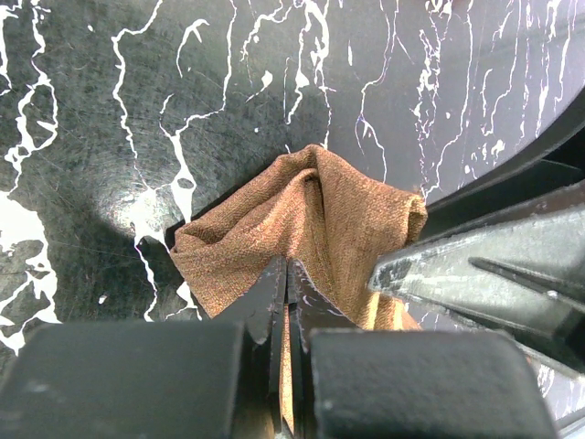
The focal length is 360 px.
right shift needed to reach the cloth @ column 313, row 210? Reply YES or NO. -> YES
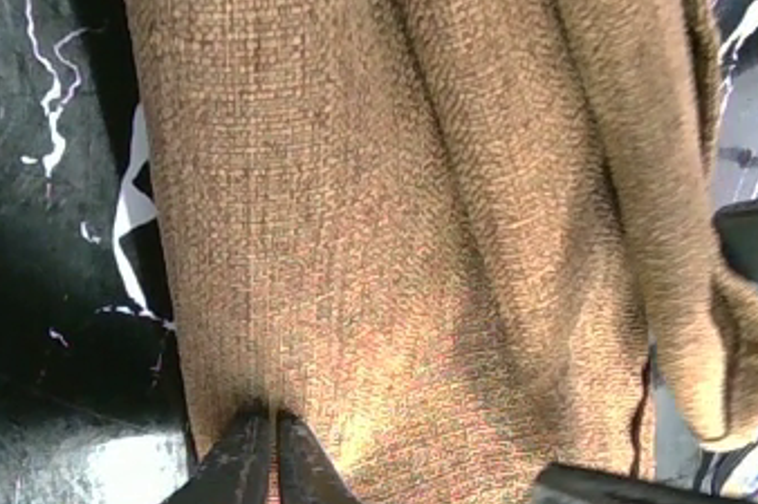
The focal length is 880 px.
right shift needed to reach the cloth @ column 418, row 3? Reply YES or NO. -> YES
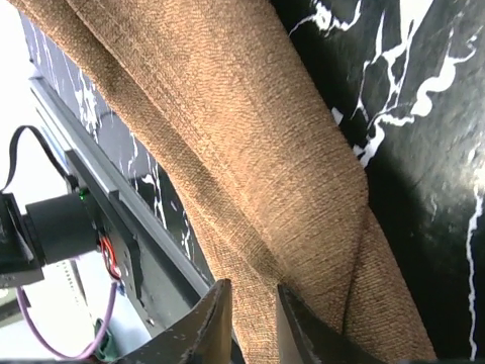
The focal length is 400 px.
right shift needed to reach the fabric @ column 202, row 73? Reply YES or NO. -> NO
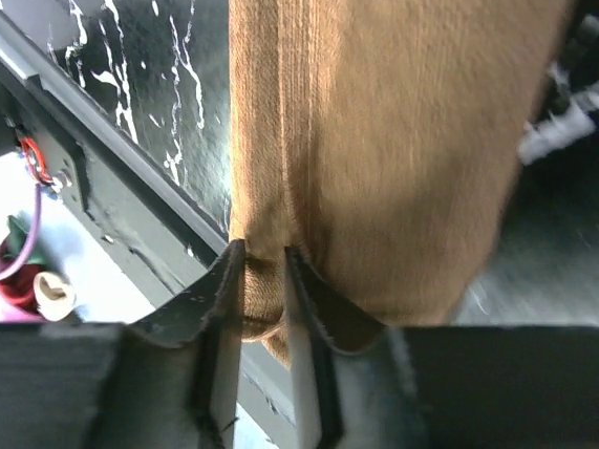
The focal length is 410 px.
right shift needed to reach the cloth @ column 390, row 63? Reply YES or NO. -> YES
